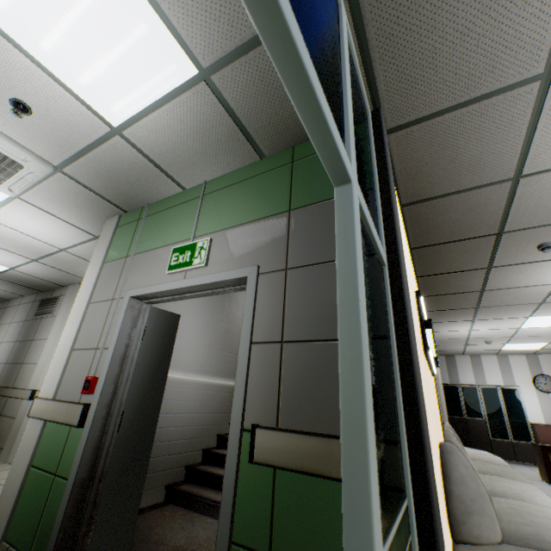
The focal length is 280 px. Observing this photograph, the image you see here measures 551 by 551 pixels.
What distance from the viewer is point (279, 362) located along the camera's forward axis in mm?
1661

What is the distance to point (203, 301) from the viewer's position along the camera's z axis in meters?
4.69

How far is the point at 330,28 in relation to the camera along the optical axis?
1172 millimetres

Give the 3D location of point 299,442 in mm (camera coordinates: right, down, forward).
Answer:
(119, 840, 1382)

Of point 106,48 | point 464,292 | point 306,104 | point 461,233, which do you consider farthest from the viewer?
point 464,292

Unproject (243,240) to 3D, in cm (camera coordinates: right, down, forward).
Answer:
(-26, -28, 224)

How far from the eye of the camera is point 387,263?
1.54 metres

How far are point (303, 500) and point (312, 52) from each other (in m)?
1.82

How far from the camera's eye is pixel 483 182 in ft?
8.59

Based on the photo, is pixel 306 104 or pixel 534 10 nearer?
pixel 306 104

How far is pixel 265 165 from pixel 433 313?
5556 millimetres

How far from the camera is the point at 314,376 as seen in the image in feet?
5.01

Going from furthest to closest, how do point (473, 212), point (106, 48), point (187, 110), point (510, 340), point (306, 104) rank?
point (510, 340) > point (473, 212) > point (187, 110) > point (106, 48) > point (306, 104)

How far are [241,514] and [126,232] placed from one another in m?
3.01

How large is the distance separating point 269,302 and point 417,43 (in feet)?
6.00

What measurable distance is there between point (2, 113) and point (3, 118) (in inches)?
2.1

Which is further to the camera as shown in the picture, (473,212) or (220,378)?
(220,378)

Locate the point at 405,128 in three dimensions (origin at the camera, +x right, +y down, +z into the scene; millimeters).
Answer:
(1026, -1155, 2168)

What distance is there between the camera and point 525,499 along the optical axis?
98.0 inches

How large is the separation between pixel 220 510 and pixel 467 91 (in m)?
3.01

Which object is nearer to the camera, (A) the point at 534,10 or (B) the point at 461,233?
(A) the point at 534,10

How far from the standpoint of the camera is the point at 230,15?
1.59 meters

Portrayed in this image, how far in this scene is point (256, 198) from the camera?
2365 millimetres
